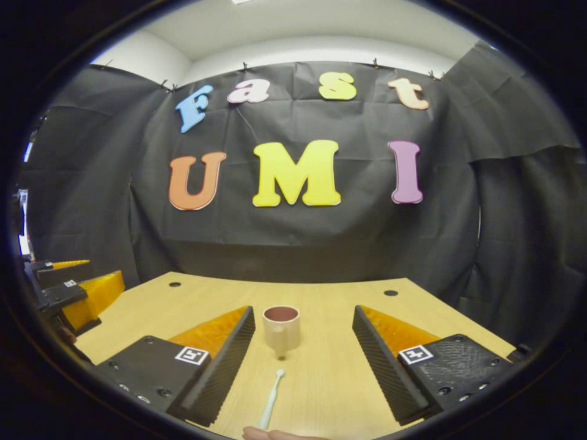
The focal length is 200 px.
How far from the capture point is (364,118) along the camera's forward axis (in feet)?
2.418

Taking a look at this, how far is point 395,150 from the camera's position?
681mm

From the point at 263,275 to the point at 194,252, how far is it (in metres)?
0.333

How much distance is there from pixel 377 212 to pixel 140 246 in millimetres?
1146

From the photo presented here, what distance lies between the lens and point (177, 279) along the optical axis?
2.240ft

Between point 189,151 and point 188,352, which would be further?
point 189,151

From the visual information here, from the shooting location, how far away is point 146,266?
787 mm

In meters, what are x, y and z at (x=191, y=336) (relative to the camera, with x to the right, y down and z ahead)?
(-0.062, 0.077, 0.084)

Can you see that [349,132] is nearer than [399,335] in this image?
No

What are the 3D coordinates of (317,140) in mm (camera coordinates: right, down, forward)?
(99, -385, 764)

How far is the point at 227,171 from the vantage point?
2.590 ft

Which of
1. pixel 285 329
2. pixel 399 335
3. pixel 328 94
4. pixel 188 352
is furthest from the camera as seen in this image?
pixel 328 94

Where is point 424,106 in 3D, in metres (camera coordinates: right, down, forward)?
(0.642, -0.661, 0.651)

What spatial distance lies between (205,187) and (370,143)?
745 millimetres

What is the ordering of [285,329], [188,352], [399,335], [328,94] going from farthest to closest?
[328,94] → [285,329] → [399,335] → [188,352]

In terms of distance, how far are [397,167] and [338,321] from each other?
66.9 cm

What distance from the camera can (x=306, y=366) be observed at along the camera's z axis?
0.277 meters

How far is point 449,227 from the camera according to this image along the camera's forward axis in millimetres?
644

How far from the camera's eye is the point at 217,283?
0.694 meters

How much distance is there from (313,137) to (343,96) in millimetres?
339

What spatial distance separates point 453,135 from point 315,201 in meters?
0.804

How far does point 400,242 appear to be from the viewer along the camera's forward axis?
697 mm

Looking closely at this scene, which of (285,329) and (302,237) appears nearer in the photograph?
(285,329)
